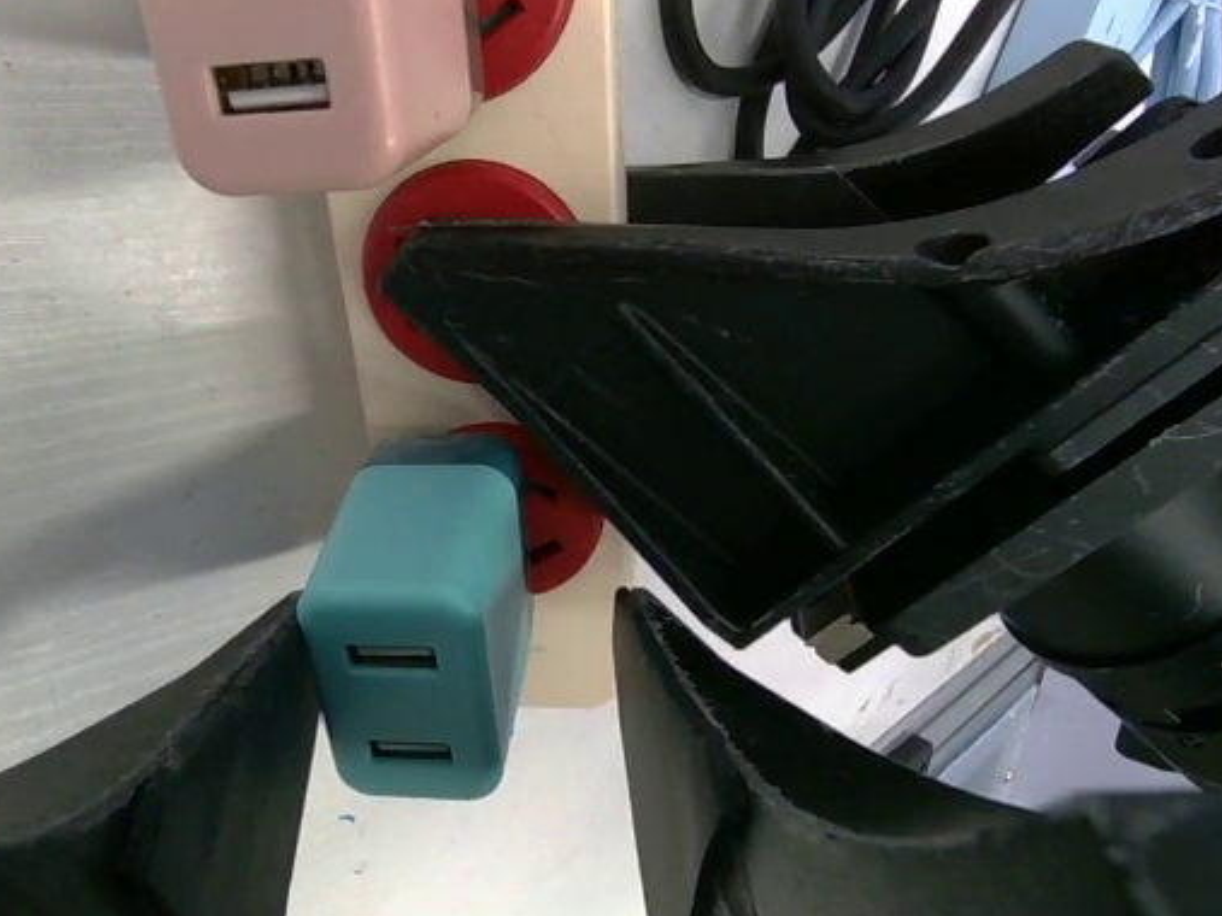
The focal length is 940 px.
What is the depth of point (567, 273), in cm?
13.3
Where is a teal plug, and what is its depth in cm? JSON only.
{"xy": [418, 632], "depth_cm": 12.4}
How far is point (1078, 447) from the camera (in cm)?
12.3
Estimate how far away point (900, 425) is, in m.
0.132
